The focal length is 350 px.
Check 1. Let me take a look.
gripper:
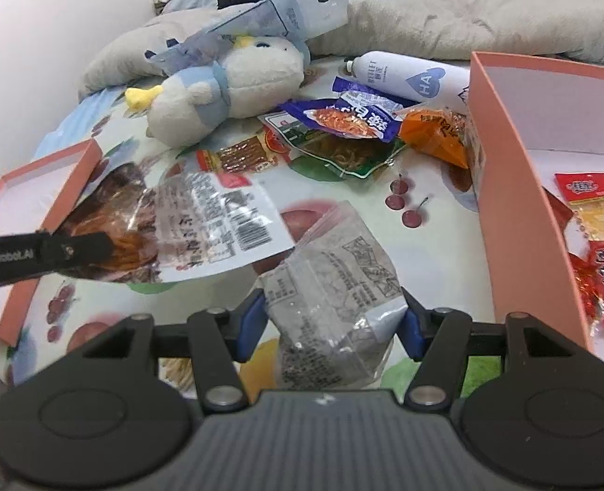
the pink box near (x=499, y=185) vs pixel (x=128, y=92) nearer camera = The pink box near (x=499, y=185)
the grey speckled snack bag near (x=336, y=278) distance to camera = 128 millimeters
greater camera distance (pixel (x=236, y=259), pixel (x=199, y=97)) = Pixel (x=199, y=97)
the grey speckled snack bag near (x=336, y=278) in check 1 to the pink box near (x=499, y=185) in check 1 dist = 170 millimeters
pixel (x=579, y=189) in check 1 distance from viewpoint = 275 millimeters
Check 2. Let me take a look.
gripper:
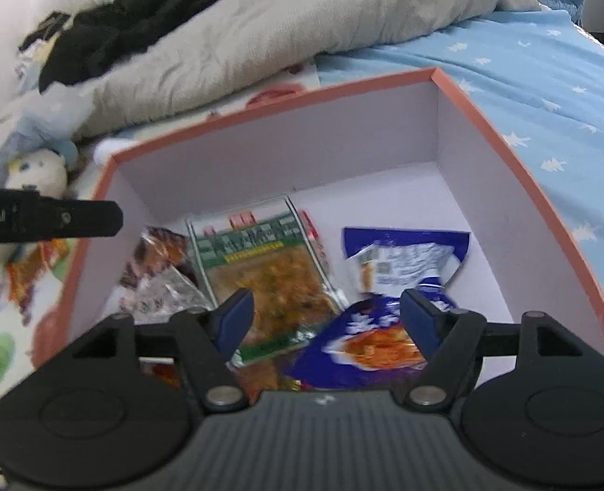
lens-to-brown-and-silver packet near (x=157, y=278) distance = 282 millimeters
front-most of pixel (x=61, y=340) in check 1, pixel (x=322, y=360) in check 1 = Pixel (x=322, y=360) in check 1
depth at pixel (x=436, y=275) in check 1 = 269 millimeters
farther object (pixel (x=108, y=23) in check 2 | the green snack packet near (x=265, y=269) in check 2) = Pixel (x=108, y=23) in check 2
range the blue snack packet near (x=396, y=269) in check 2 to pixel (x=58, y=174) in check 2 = 528 millimeters
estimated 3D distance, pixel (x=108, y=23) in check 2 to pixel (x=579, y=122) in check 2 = 952 millimeters
